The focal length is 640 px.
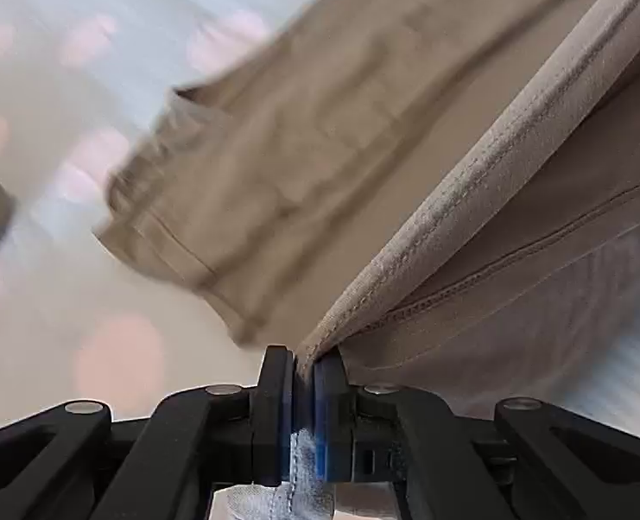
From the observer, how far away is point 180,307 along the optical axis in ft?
1.325

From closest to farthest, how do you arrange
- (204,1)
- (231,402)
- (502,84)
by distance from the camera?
1. (231,402)
2. (502,84)
3. (204,1)

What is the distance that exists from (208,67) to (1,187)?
208 millimetres

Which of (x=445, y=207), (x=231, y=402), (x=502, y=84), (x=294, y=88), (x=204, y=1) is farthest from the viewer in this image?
(x=204, y=1)

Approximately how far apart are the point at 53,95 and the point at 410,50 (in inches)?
13.93

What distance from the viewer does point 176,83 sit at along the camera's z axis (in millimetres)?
504

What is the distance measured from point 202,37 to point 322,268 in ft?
0.857

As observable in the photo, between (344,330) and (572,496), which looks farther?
(344,330)

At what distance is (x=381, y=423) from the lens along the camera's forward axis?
109 millimetres

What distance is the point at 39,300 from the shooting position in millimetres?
454

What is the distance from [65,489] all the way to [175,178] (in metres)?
0.373

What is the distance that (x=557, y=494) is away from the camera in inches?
2.87

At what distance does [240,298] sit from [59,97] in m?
0.325

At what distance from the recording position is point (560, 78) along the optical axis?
0.139 m

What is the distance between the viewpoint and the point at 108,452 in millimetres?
91

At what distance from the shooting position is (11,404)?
42.0 cm

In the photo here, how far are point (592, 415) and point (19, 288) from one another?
1.348 feet

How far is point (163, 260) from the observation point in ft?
1.301

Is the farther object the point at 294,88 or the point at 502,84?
the point at 294,88

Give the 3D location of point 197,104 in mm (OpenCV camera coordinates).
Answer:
(-88, -111, 450)

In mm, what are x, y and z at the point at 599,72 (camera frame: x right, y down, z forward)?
(69, -45, 143)

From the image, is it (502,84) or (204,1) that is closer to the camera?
(502,84)

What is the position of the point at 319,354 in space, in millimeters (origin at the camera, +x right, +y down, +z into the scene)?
(0, 21, 141)
